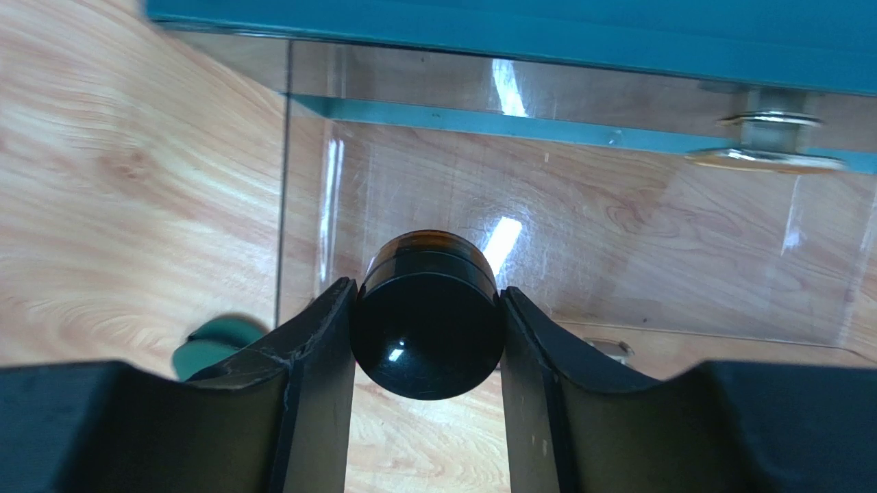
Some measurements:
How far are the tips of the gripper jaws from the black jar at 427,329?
24 millimetres
